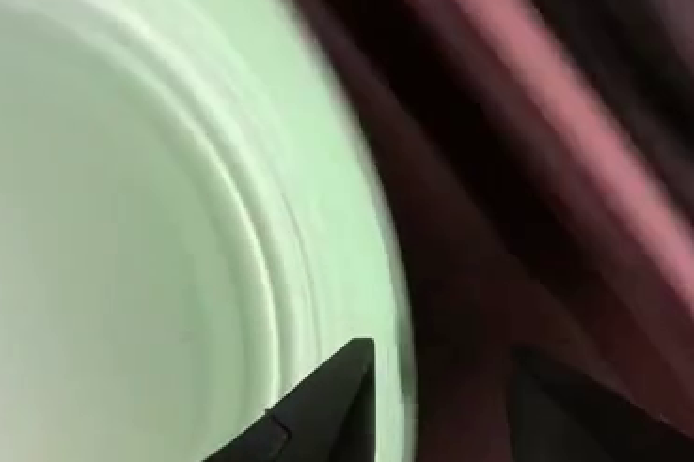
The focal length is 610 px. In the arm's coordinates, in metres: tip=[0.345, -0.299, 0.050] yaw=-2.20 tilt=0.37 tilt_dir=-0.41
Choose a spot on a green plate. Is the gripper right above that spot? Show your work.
Green plate: pixel (94, 252)
Going straight down, the gripper lands at: (448, 346)
Error right in the image ≈ -0.089 m
Error up in the image ≈ 0.023 m
Image right, in the arm's axes = (cos(yaw), sin(yaw)) = (cos(-2.20), sin(-2.20)) = (-0.589, -0.808)
Image up, in the arm's axes = (-sin(yaw), cos(yaw)) = (0.808, -0.589)
Move = error right · image right + error up · image up = -0.089 · (-0.589, -0.808) + 0.023 · (0.808, -0.589) = (0.071, 0.058) m
Goal = tip + move = (0.345, -0.299) + (0.071, 0.058) = (0.416, -0.241) m
Length of the move = √(0.071² + 0.058²) = 0.092 m
Lined up (within 0.02 m)? 0.092 ≥ 0.02, so no
